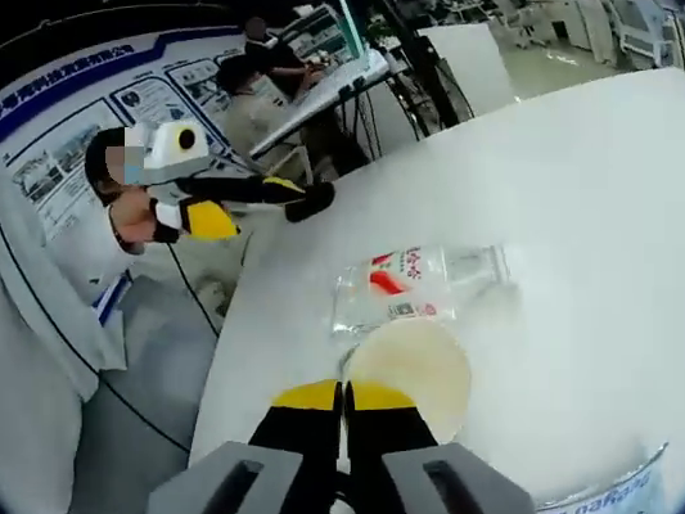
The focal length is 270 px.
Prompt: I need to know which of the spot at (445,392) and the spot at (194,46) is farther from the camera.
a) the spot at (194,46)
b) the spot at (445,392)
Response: a

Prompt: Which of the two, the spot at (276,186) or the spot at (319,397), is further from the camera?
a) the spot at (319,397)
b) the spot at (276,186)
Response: b

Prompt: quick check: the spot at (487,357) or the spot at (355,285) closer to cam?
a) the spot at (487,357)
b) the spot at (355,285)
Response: a

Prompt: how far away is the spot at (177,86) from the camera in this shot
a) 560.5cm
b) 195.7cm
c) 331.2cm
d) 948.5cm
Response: b

